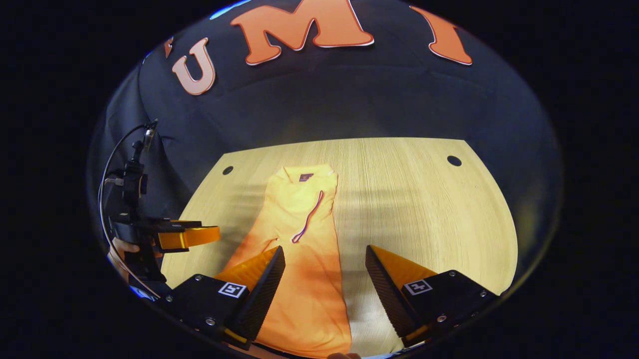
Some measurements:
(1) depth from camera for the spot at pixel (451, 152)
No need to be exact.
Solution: ~0.38 m
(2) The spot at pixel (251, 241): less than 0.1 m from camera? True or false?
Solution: False
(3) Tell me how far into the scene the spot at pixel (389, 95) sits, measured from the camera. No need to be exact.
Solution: ~0.36 m
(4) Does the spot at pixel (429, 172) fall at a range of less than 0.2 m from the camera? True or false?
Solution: False
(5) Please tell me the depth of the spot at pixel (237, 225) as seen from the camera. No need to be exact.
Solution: ~0.36 m
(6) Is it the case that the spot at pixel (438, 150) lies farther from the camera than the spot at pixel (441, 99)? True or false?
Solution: True
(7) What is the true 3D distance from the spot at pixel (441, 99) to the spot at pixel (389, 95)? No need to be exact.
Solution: ~0.17 m
